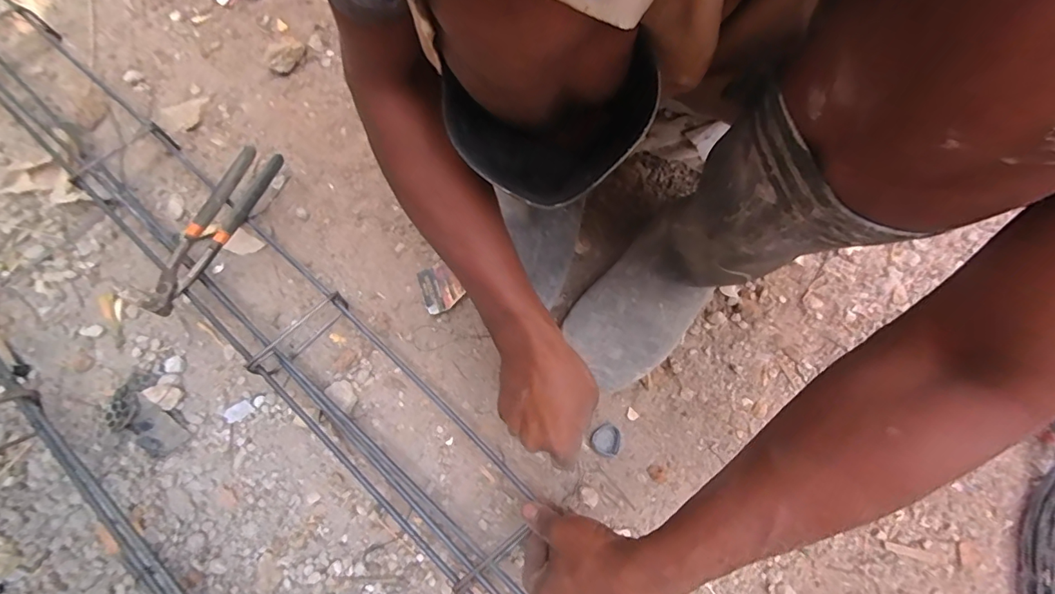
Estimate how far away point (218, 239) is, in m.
0.521
